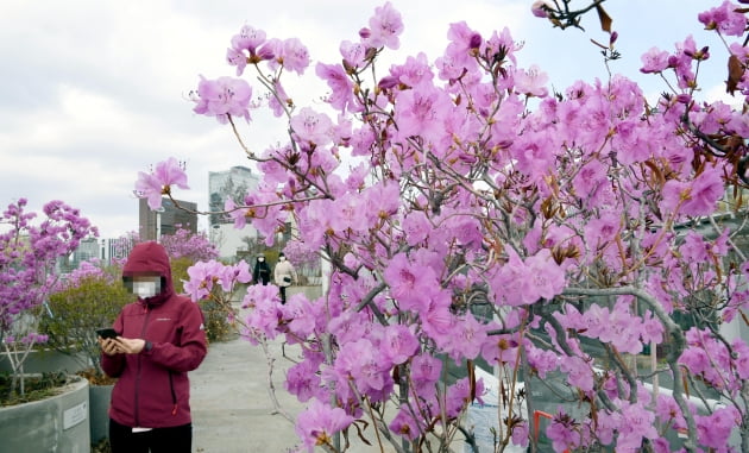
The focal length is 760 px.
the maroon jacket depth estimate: 3.39 metres.
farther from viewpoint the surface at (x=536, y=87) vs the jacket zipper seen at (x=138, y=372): The jacket zipper seen at (x=138, y=372).
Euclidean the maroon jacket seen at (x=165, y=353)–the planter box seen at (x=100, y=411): 1.91 metres.
